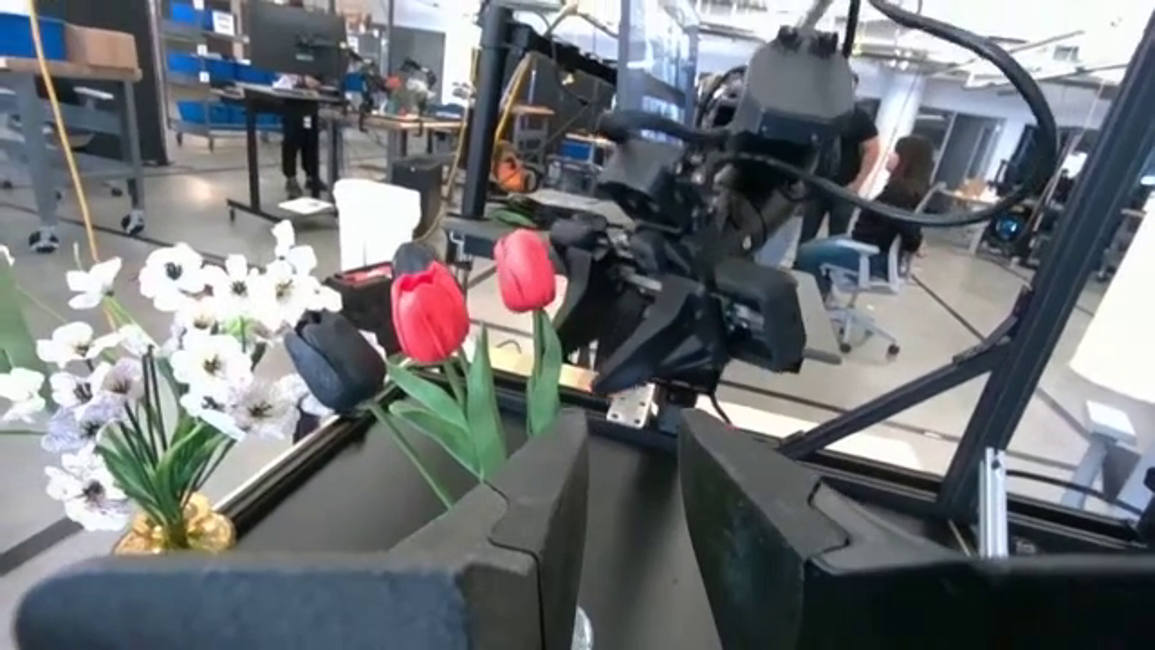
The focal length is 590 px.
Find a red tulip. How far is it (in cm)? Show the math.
Pixel: (527, 282)
Edge pixels: (518, 230), (531, 310)
Size in the image = sqrt((531 - 518)^2 + (310 - 230)^2) = 81 px
Physical size: about 4.7 cm
Distance from the camera = focal length * physical size / size in the image = 590 * 4.7 / 81 = 34.2 cm
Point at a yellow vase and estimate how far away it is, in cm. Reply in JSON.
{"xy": [210, 533], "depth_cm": 41.9}
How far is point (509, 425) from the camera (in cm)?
76.4
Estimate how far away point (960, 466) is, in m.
0.695
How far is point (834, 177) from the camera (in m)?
0.345
